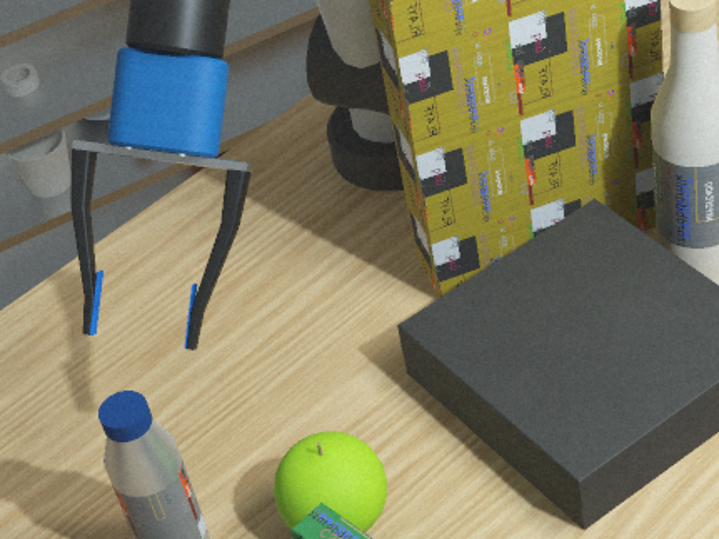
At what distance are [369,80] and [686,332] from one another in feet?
1.054

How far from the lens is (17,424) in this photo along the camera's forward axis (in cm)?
121.2

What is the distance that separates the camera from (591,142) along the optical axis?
1.179 m

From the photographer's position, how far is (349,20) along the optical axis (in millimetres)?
1226

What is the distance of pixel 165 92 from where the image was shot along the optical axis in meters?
1.039

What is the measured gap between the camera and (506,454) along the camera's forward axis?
1.108 m

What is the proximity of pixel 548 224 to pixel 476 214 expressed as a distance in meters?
0.061

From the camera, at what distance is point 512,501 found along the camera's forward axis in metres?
1.090

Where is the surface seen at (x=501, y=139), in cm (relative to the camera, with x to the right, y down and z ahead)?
(9.7, -8.9, 115.1)

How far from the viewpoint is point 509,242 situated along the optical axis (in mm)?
1215

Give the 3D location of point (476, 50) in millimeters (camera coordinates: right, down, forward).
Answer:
(76, -142, 1096)

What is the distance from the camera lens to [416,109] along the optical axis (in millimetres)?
1111

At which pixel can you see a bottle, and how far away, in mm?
(698, 142), 1107 mm
